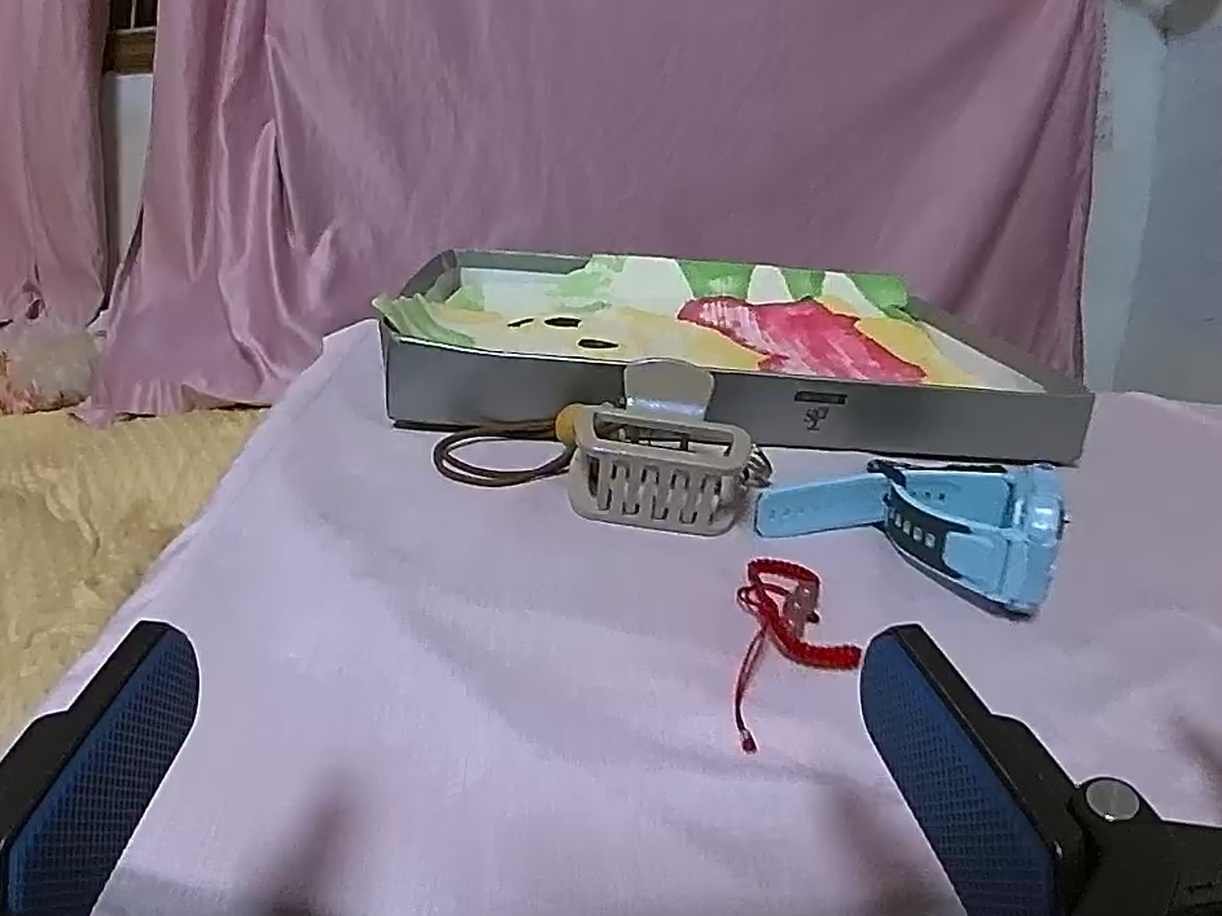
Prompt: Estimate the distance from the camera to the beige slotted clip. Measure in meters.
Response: 0.258 metres

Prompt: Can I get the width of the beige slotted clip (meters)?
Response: 0.064 metres

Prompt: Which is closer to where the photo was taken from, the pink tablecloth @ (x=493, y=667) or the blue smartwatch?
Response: the pink tablecloth

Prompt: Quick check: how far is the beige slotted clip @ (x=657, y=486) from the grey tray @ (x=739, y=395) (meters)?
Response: 0.079 metres

